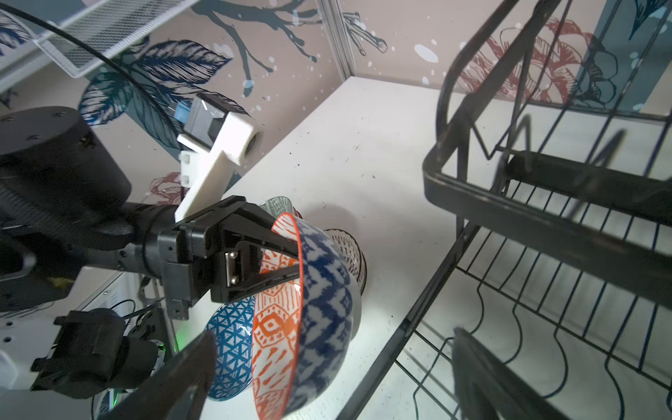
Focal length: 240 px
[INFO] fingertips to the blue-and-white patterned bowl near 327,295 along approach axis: 2.8 cm.
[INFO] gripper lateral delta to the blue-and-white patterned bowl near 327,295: Left by 0.4 cm.
